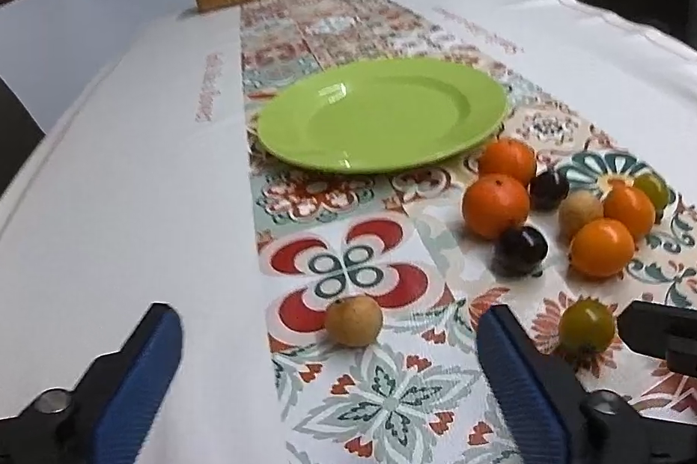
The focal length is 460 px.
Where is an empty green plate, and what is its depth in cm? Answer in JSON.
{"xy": [383, 114], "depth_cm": 40.4}
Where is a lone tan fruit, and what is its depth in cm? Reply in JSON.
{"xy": [353, 320], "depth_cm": 20.6}
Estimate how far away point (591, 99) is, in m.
0.383
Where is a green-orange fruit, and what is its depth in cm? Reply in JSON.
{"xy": [587, 328], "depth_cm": 17.4}
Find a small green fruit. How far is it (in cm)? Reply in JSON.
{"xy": [653, 189], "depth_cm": 23.4}
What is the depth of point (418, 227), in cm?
28.2
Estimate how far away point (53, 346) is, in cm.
24.2
